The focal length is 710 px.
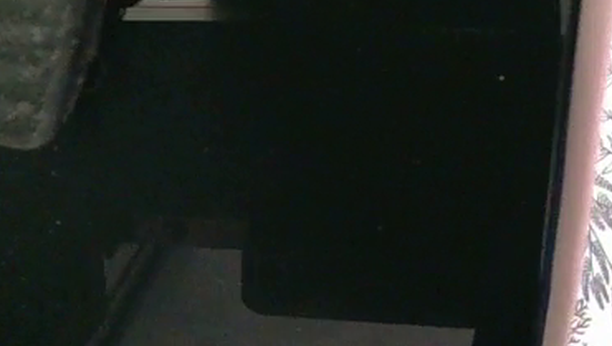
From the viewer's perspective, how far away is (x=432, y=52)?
0.224 ft

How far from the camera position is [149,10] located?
0.228ft

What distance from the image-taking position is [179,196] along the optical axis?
7.3cm

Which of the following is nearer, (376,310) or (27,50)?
(27,50)

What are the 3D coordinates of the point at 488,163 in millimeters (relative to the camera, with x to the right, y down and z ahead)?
(17, -1, 71)

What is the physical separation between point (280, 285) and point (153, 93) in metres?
0.025

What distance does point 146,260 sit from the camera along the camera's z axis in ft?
0.248

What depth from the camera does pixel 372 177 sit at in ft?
0.242

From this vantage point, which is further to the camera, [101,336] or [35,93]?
[101,336]

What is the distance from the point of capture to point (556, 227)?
70 millimetres

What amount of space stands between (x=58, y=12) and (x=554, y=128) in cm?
4.4

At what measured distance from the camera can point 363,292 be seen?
79 mm

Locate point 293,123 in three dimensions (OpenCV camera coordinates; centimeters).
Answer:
(-0.2, -0.5, 7.2)

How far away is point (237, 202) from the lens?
7.4cm

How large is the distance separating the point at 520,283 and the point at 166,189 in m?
0.038

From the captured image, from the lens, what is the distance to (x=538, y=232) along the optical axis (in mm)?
72

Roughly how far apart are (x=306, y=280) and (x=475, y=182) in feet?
0.068

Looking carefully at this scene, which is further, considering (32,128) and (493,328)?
(493,328)

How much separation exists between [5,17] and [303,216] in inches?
1.44

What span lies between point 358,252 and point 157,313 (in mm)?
23

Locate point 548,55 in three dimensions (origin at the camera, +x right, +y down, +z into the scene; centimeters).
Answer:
(2.1, -1.0, 6.3)
